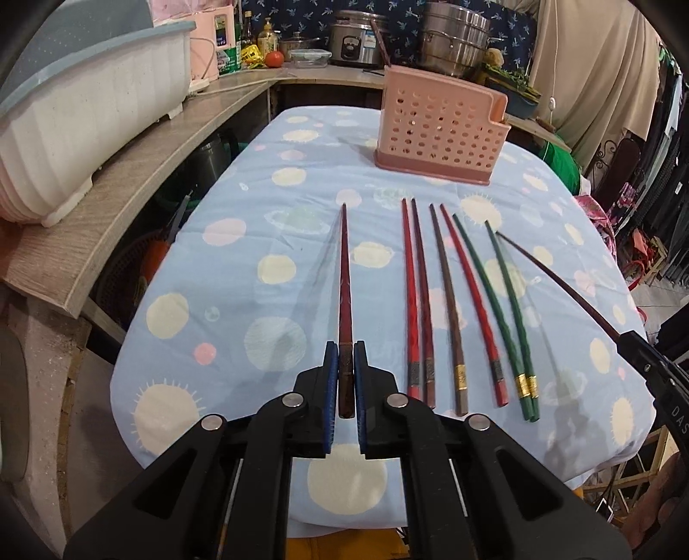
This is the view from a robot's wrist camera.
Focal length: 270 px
**Question:** Could you estimate how far the pink perforated holder at (439, 125) is from the camera? A rough figure will do.
**Answer:** Estimated at 28cm.

**Question:** Taking depth into account, what's the distance between the surface at (158, 346) and the pink perforated holder at (439, 125)? A rough figure will do.
**Answer:** Looks like 39cm.

**Question:** Depth estimate for the spotted tablecloth at (241, 276), please. A rough figure will do.
**Answer:** It's 22cm away.

**Question:** Between the surface at (559, 199) and the surface at (164, 194), which is nearer the lens?
**Answer:** The surface at (559, 199), it seems.

